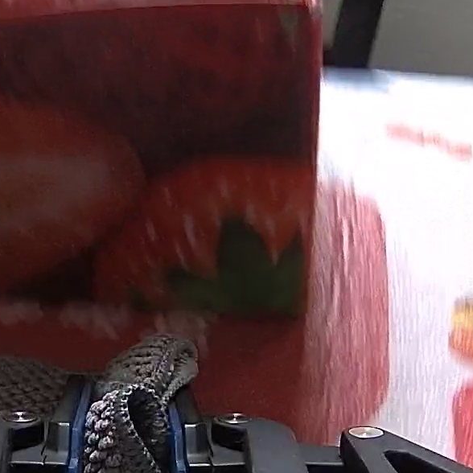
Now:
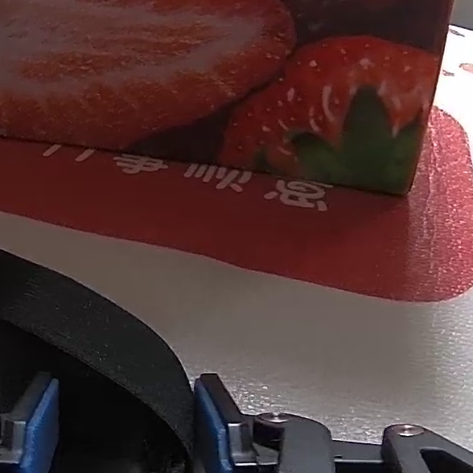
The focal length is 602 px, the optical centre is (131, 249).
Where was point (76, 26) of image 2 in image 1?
out of view
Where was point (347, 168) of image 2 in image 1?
[229, 298]
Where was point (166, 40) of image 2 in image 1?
[14, 189]
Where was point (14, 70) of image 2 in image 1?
out of view
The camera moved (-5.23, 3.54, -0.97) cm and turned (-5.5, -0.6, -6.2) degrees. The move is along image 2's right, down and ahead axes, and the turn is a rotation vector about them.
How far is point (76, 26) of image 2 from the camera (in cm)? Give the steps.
Match in image 1: out of view, so can't triangulate
Estimated depth ≈ 23.7 cm
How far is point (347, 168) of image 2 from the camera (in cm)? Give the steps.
Match in image 1: (229, 298)
Lens distortion: too large to triangulate
Estimated depth ≈ 24.2 cm
